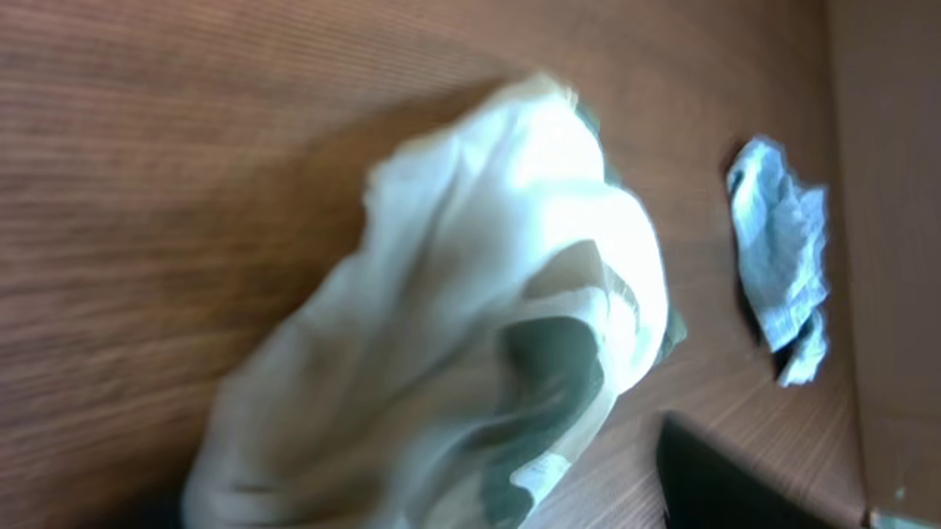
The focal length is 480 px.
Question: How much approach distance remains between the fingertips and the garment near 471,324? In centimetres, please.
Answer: 3.3

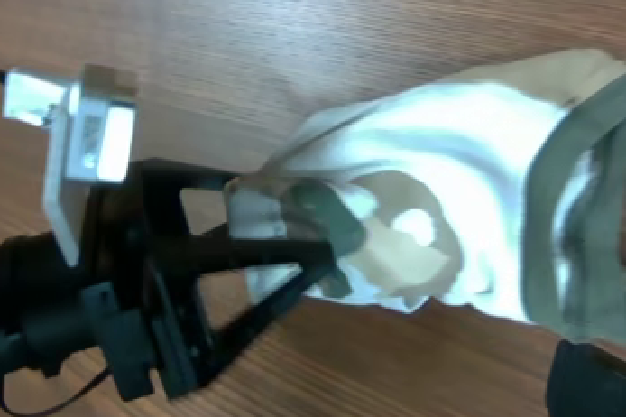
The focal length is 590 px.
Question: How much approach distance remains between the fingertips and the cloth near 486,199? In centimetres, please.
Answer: 15.8

